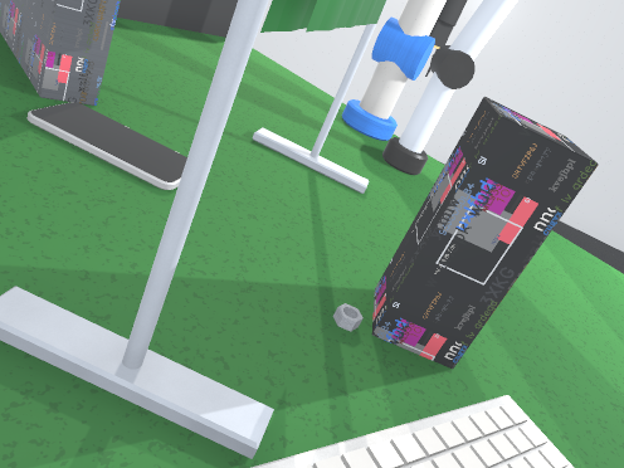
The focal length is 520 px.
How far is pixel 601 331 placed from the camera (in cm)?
60.4

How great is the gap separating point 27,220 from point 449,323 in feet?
1.026

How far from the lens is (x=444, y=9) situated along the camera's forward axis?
3.682 ft

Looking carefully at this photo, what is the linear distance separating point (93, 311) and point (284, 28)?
0.202m

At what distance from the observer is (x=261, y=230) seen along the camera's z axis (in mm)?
483

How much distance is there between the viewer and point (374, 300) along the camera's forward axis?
455 mm

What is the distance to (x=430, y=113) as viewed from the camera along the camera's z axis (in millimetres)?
792

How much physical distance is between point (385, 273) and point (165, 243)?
25.3 cm

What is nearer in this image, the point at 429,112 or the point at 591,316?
the point at 591,316

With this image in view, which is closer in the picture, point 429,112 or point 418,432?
point 418,432

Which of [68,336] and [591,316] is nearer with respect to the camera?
[68,336]

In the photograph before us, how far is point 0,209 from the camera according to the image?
0.366 m

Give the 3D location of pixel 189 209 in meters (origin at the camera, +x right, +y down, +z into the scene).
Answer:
(-0.054, -0.011, 0.235)

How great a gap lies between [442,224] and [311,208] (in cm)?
22.8

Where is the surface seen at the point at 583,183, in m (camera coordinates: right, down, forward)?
(0.182, -0.034, 0.335)

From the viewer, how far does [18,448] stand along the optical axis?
9.26 inches

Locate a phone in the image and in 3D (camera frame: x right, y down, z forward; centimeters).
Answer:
(112, 142), at (-18.5, -8.5, 49.5)

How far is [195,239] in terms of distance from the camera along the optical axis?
428 mm

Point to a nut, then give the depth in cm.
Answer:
(347, 317), 40.0 cm

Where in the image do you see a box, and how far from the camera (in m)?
(477, 232), 0.360 m
